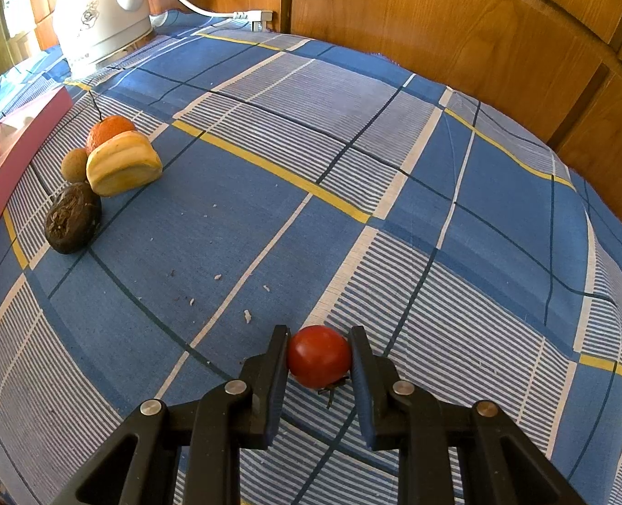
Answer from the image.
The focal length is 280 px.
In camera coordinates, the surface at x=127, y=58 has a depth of 0.255 m.
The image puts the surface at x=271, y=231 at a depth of 0.146 m.
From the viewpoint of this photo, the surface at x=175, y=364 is 0.110 m away.
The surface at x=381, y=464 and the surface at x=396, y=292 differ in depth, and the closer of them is the surface at x=381, y=464.
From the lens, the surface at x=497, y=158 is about 0.194 m away.
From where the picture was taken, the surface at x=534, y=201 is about 0.175 m away.
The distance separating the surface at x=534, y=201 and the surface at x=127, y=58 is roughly 0.498 m.
